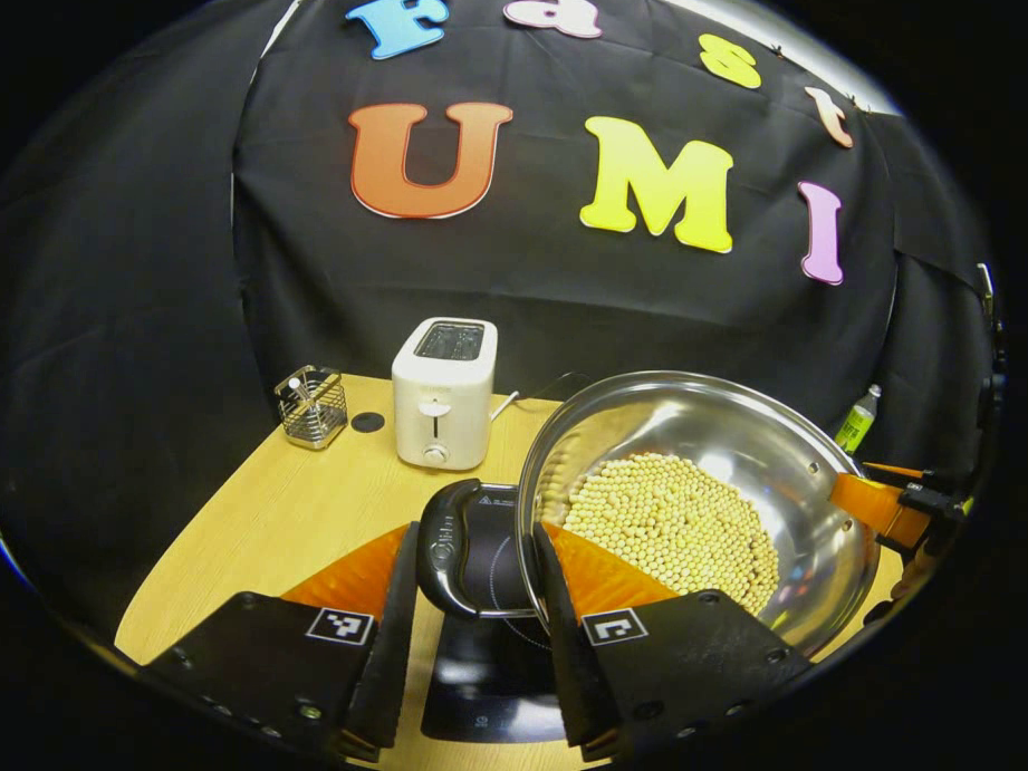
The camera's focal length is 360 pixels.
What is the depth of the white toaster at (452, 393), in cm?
42.3
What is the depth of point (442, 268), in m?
0.657
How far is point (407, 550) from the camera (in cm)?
11.5
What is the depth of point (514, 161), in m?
0.564
